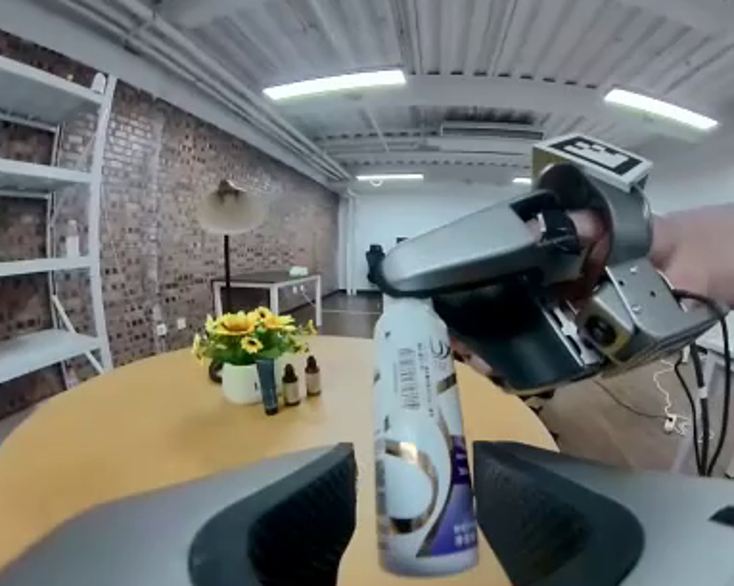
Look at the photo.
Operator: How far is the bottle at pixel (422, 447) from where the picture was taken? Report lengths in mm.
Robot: Maybe 96 millimetres.
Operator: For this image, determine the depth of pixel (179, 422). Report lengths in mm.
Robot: That's 456 millimetres.
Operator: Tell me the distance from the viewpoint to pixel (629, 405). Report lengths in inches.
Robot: Roughly 63.3 inches from the viewpoint.
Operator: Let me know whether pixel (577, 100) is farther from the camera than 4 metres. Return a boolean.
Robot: false
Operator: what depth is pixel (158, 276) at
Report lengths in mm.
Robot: I'd estimate 2334 millimetres.
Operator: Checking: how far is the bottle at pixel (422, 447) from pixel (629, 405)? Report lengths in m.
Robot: Around 2.627 metres.
